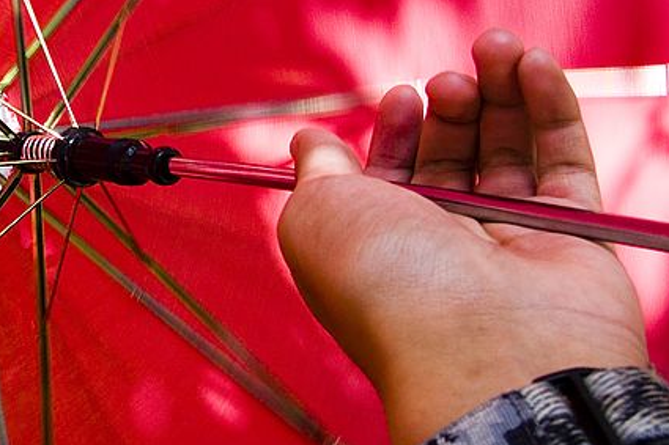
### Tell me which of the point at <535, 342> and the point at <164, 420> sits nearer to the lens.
the point at <535, 342>

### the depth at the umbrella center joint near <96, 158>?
27.3 inches

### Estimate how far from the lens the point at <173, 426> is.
31.0 inches

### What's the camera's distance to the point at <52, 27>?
29.9 inches

